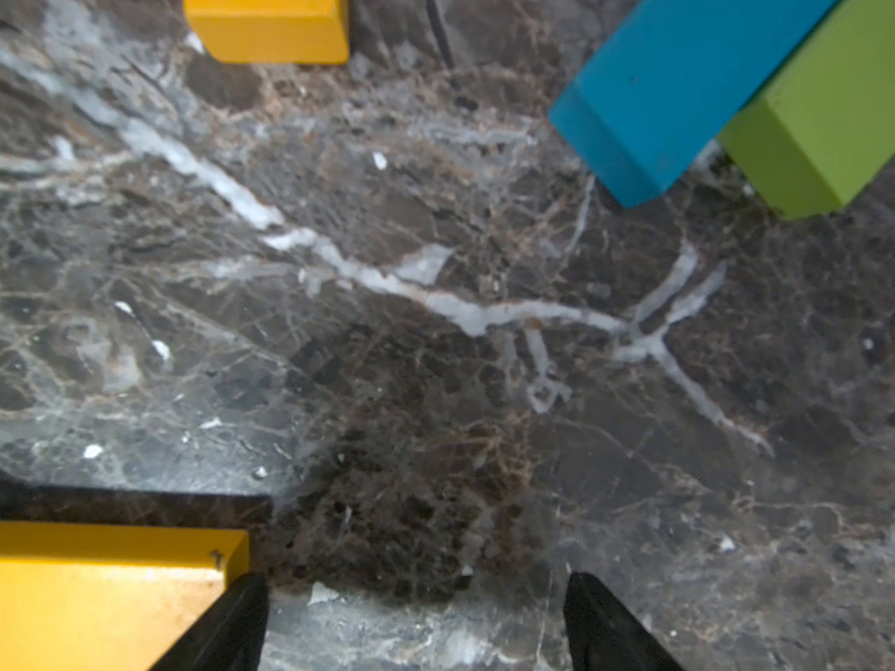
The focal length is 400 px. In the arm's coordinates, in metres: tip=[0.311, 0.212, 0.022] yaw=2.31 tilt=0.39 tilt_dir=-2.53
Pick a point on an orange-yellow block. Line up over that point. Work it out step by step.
Orange-yellow block: at (77, 602)
Where the gripper would land: (412, 565)
Offset right in the image ~ -0.074 m
Offset up in the image ~ 0.002 m
Image right, in the arm's axes = (cos(yaw), sin(yaw)) = (cos(2.31), sin(2.31)) = (-0.674, 0.739)
Image up, in the arm's axes = (-sin(yaw), cos(yaw)) = (-0.739, -0.674)
Move = offset right * image right + offset up * image up = -0.074 * (-0.674, 0.739) + 0.002 * (-0.739, -0.674) = (0.048, -0.056) m
New position = tip + move = (0.311, 0.212) + (0.048, -0.056) = (0.359, 0.156) m
Length of the move = sqrt(0.048**2 + (-0.056)**2) = 0.074 m
Lined up to begin with (within 0.02 m)? 0.074 >= 0.02, so no
